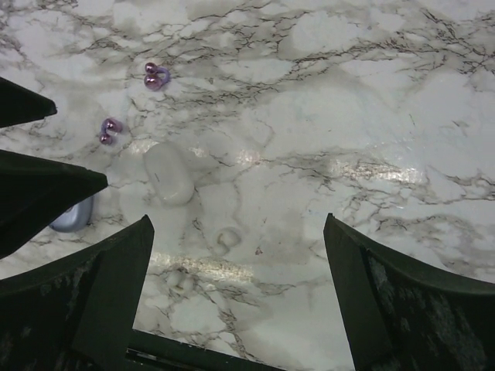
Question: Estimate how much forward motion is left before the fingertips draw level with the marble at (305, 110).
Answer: 17.0 cm

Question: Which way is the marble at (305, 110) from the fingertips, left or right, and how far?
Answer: right by 6.2 cm

